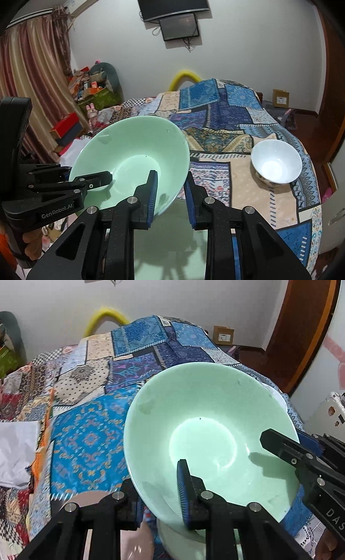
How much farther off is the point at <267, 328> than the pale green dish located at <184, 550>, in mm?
Around 1559 mm
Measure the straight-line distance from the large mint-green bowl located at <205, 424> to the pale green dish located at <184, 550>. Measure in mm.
Around 189 mm
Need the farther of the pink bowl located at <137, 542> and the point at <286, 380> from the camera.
The point at <286, 380>
